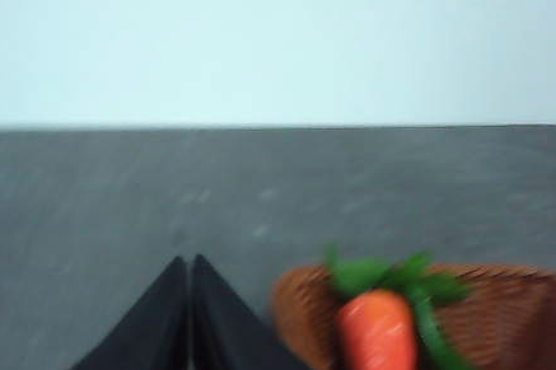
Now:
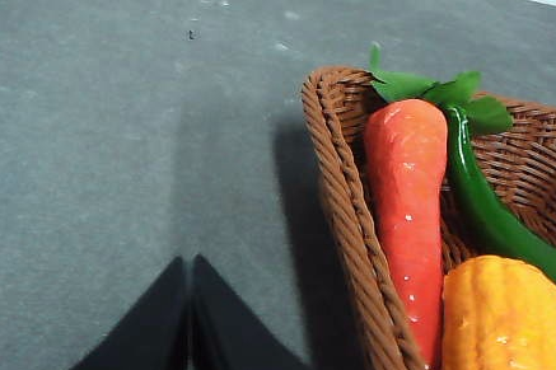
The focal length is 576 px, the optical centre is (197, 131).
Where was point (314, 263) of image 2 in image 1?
out of view
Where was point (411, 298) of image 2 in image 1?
out of view
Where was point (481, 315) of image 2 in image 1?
out of view
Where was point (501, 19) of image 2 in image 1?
[465, 153]
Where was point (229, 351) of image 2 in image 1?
on the gripper
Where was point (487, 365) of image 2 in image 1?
out of view
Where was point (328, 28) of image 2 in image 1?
[303, 201]
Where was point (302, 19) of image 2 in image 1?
[278, 197]
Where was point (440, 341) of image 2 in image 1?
out of view
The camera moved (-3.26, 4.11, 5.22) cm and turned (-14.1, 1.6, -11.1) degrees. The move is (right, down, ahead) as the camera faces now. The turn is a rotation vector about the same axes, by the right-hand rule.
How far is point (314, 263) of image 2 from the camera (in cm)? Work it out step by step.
Same point in image 1: out of view, so can't triangulate
Depth ≈ 29.4 cm
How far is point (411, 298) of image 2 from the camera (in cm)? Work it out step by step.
Same point in image 1: out of view, so can't triangulate
Depth ≈ 23.8 cm
